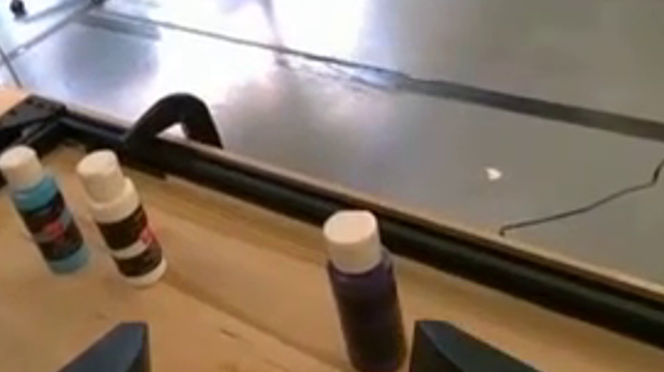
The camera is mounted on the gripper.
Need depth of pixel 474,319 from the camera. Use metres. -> Maybe 0.472 m.
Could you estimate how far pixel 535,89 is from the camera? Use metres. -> Roughly 2.205 m.
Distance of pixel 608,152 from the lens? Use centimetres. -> Close to 193.5 cm.
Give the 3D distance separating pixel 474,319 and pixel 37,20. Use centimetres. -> Approximately 328.6 cm.
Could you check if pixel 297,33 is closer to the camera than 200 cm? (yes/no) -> No
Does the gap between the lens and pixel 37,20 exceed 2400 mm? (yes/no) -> Yes
